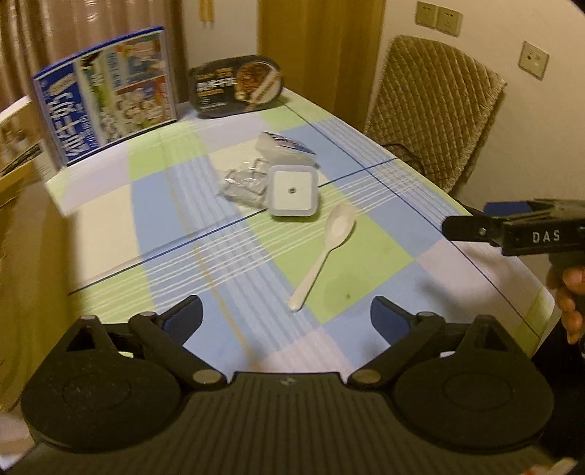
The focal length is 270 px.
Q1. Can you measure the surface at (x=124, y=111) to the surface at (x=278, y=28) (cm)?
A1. approx. 46.1 cm

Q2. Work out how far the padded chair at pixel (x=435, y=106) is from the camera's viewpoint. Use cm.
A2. approx. 70.3 cm

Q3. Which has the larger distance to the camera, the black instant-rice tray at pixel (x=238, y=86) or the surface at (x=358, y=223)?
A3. the black instant-rice tray at pixel (x=238, y=86)

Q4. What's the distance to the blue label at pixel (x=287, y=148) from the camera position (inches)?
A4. approx. 14.5 in

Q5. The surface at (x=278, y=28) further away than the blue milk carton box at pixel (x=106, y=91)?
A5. yes

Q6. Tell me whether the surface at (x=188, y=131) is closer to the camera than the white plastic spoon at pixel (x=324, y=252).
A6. no

